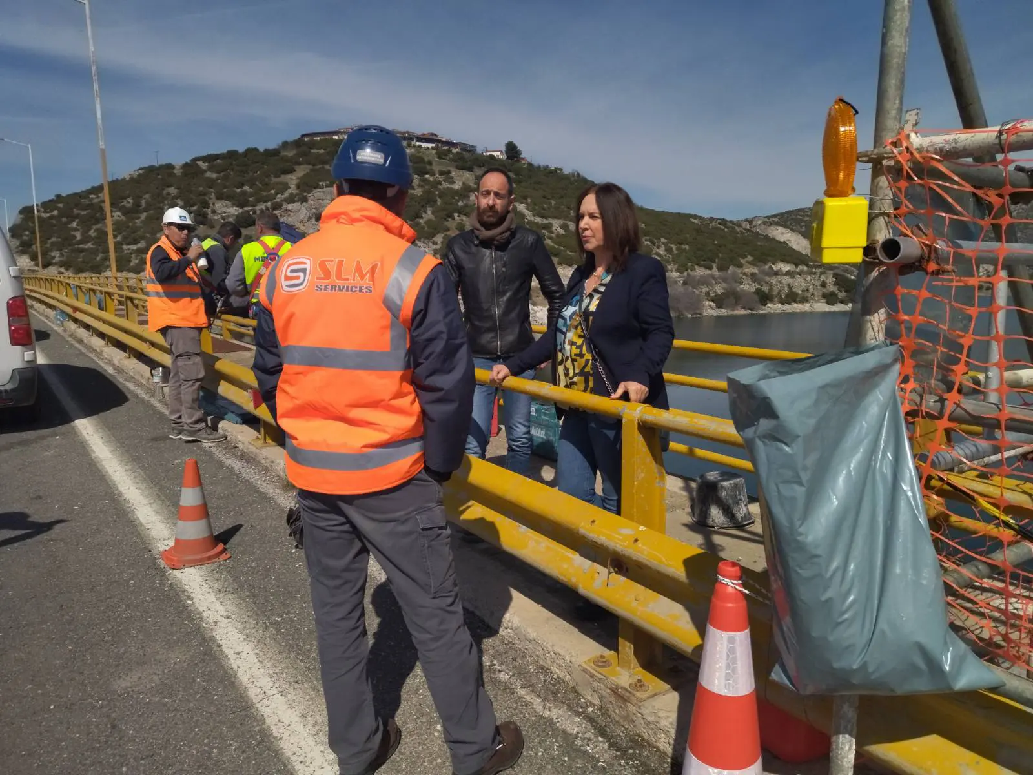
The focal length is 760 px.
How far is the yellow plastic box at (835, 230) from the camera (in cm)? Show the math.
Endpoints: (838, 197), (838, 264)
True size ≈ 17.6 cm
Apparent size = 264 - 197 = 67 px
Distance from the camera = focal length * true size / apparent size = 760 * 17.6 / 67 = 199.6 cm
